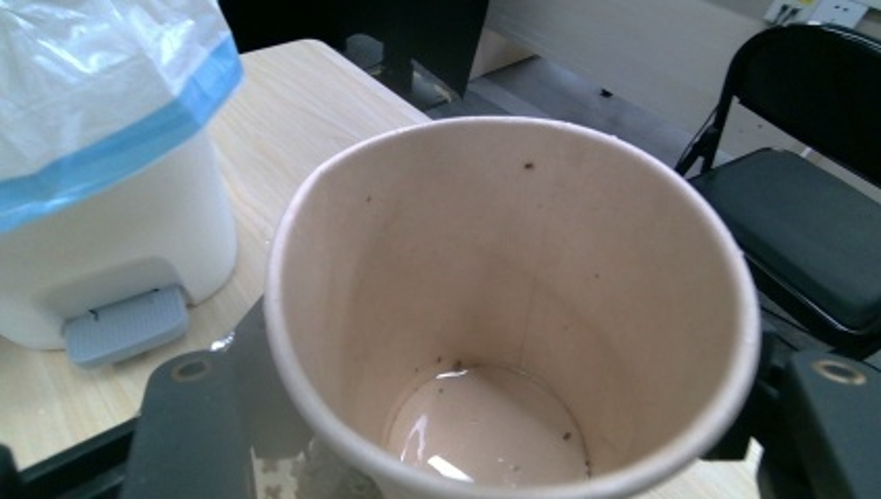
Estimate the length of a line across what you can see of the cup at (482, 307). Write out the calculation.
Real size: about 7.4 cm
Opposite edges: (267, 307), (757, 307)
Size in the image = 757 - 267 = 490 px
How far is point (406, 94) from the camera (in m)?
1.81
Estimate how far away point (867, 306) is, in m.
0.73
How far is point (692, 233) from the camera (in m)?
0.08
